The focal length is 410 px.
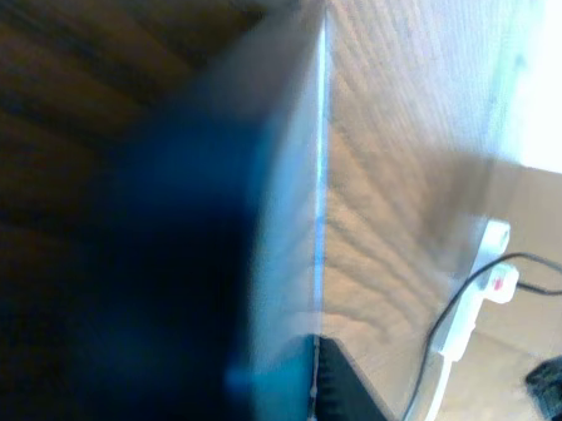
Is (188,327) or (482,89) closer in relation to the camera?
(188,327)

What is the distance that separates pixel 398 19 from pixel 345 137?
40mm

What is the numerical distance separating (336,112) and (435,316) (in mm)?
346

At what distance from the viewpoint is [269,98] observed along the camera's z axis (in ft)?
0.235

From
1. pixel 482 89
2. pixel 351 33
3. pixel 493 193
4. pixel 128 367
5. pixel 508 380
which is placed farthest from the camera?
pixel 508 380

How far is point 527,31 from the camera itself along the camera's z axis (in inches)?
14.00

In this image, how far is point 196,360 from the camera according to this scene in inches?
2.57

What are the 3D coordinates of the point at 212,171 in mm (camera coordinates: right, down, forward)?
(-11, -6, 65)

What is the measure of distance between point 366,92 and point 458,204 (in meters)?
0.228

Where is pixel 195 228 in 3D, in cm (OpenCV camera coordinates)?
(-1.3, 0.3, 6.4)

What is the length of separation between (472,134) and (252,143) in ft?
0.820

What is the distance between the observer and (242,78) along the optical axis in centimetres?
6.8

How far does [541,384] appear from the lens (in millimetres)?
202

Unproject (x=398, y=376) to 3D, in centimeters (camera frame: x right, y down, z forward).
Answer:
(9.1, 12.9, 31.2)

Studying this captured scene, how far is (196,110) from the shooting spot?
0.063m

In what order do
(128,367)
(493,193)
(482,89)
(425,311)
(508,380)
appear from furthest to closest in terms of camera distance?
(508,380)
(493,193)
(425,311)
(482,89)
(128,367)

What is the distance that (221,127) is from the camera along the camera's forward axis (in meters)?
0.066

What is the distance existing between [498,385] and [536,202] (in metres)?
0.426

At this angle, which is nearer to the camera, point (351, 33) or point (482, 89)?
point (351, 33)

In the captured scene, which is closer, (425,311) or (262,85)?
(262,85)

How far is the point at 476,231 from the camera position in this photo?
0.470 meters

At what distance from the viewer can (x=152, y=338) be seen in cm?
6.2
